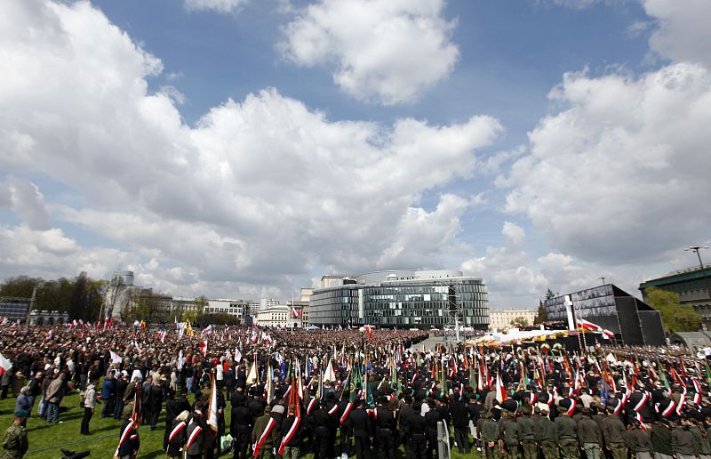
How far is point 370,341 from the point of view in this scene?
45344mm

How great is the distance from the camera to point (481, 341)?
36.9 m

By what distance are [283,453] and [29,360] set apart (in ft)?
60.7

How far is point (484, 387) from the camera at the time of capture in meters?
16.9

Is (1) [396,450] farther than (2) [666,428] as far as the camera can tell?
Yes

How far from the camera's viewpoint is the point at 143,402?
13.1 metres

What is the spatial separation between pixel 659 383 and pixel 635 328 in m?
38.1

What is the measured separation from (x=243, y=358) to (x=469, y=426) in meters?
18.4

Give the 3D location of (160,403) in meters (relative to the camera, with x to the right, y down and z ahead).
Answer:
(-7.48, 6.66, 13.46)

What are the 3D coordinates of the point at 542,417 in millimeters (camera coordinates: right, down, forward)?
(5134, 5159, 9641)

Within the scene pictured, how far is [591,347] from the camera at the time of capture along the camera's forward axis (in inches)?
1660

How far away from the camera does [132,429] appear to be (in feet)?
28.4

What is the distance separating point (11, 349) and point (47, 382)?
1141 cm

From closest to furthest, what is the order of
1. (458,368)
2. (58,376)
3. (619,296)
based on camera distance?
(58,376) → (458,368) → (619,296)

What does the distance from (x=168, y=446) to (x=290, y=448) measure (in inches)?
121

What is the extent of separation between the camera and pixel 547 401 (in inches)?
490

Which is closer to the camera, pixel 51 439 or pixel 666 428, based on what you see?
pixel 666 428

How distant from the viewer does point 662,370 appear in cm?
1847

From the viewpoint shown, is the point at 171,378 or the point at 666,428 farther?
the point at 171,378

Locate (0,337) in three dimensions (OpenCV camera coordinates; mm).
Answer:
(-29660, 9020, 29344)

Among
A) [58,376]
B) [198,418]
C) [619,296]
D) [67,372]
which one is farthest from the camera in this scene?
[619,296]

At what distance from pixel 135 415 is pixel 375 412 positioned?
649cm

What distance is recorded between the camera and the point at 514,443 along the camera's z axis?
938 centimetres
